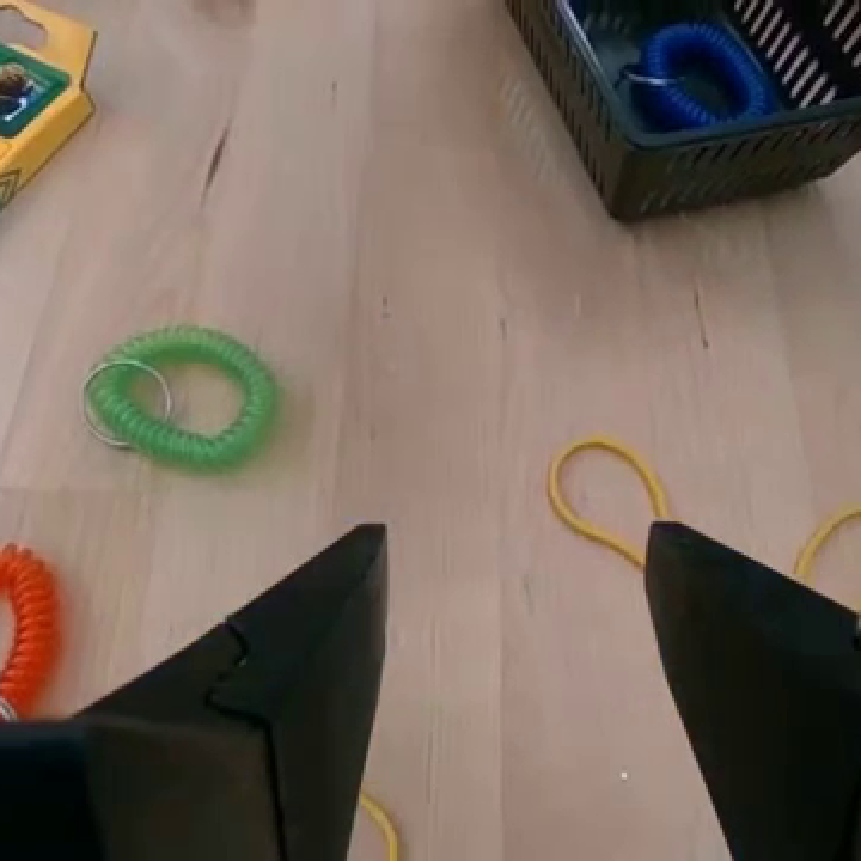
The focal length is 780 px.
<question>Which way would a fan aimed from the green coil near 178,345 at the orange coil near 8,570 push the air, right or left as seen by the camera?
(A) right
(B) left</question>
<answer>(B) left</answer>
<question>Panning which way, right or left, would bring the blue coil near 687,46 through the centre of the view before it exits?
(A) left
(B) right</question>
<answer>(B) right</answer>
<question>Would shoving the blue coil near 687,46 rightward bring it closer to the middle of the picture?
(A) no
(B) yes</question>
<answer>(A) no</answer>
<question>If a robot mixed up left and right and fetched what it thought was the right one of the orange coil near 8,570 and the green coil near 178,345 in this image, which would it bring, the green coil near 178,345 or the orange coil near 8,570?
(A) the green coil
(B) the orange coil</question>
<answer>(B) the orange coil</answer>
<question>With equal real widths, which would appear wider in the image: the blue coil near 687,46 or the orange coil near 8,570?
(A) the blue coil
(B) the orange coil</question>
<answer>(B) the orange coil</answer>
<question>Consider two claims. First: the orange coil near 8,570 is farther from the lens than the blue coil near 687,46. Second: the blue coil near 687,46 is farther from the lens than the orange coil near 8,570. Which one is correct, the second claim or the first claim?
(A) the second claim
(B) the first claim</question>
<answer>(A) the second claim</answer>
